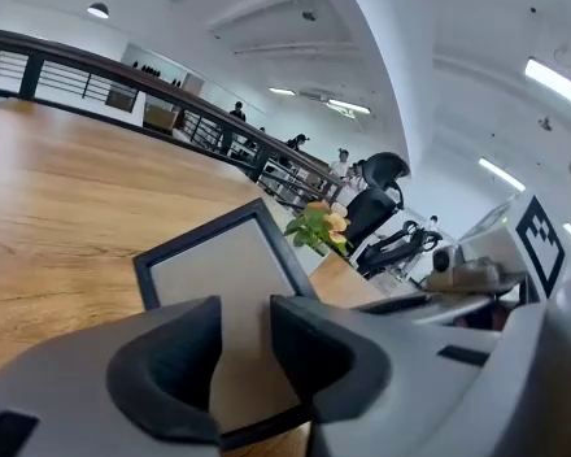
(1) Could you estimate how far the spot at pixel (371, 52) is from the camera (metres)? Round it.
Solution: 1.31
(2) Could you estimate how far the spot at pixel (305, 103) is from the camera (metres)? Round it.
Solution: 5.33
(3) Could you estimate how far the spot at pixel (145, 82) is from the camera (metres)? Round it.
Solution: 0.51
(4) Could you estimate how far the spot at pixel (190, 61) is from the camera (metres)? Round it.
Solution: 3.82
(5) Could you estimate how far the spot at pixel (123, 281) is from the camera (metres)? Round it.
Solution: 0.15
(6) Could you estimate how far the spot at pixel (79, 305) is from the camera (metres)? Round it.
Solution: 0.10
